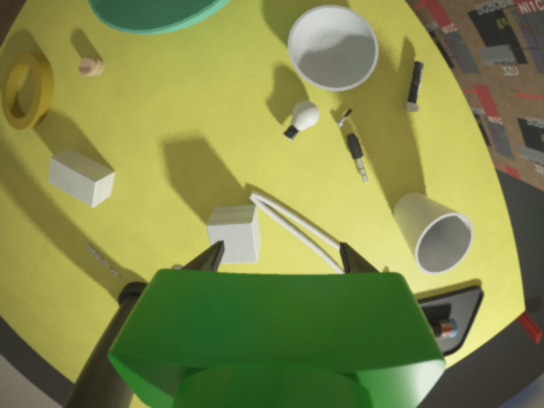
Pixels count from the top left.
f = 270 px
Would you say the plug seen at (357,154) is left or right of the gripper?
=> right
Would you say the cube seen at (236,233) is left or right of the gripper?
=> left
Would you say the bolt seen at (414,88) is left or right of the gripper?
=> right
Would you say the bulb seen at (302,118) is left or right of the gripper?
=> right
